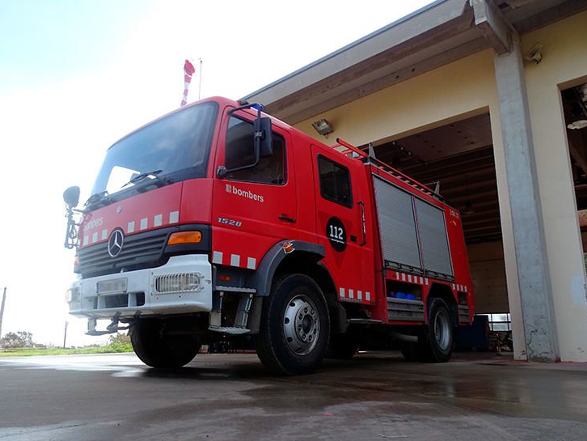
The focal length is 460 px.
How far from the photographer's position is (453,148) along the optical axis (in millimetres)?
11781

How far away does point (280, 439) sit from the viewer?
1914 mm

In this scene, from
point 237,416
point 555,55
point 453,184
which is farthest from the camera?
point 453,184

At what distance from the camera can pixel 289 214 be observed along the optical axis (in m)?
4.66

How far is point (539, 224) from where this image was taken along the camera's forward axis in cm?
735

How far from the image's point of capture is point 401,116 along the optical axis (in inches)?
387

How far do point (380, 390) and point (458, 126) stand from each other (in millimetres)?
8465

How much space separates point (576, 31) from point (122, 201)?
778 centimetres

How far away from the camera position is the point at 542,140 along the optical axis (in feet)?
25.6

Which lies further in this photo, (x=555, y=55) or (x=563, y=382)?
(x=555, y=55)

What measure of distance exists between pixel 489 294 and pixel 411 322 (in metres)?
15.1

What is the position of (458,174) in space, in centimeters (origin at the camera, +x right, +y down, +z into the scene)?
(519, -145, 1476)

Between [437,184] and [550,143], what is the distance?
6.30 feet

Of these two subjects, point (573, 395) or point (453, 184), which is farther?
point (453, 184)

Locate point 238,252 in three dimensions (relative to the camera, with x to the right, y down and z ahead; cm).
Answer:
(-48, 28, 404)

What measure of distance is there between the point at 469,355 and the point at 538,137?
5088 mm

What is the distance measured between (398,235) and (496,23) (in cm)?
410

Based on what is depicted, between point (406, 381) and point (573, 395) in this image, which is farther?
point (406, 381)

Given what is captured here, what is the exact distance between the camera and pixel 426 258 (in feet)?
23.8

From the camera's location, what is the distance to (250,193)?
4293 millimetres

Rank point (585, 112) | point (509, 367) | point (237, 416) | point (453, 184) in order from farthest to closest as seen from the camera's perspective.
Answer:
1. point (453, 184)
2. point (585, 112)
3. point (509, 367)
4. point (237, 416)

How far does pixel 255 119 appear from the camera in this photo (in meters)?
4.29

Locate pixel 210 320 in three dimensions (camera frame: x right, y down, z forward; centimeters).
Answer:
(-70, 84, 383)
